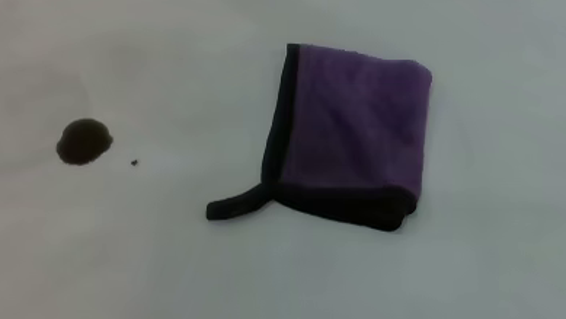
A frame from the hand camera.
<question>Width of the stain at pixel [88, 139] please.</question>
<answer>1.3 inches</answer>
